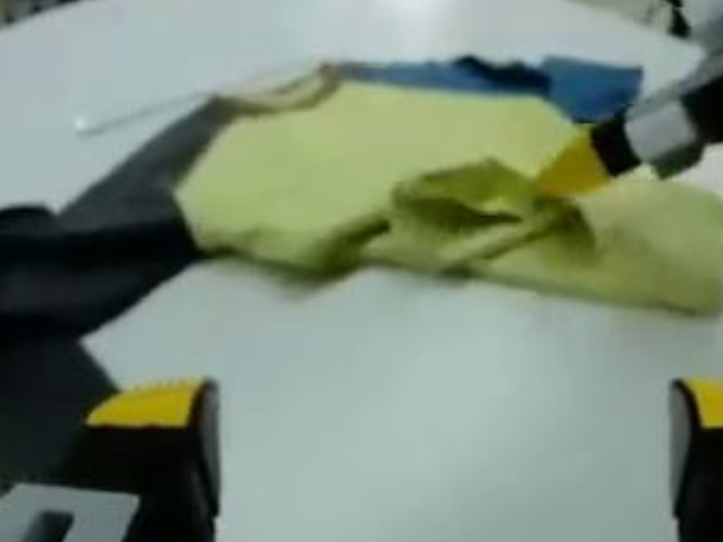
How far into the scene is the sleeve located at (32, 306), counting from the camera? A rough figure will do.

244 mm.

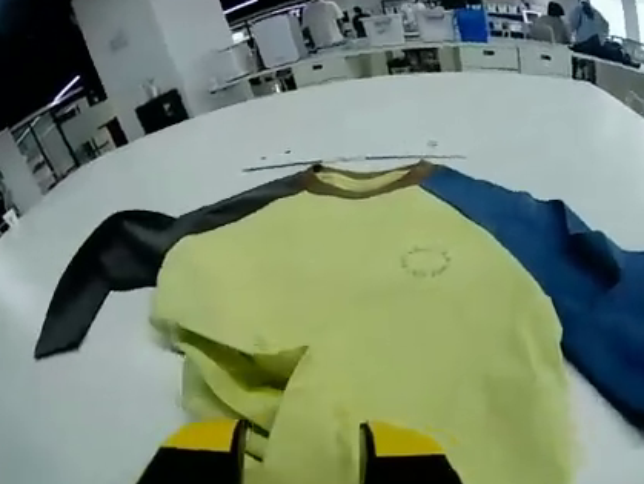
How far into the scene is the counter located at (63, 447), counting from the camera? A rough figure will do.

140 mm.

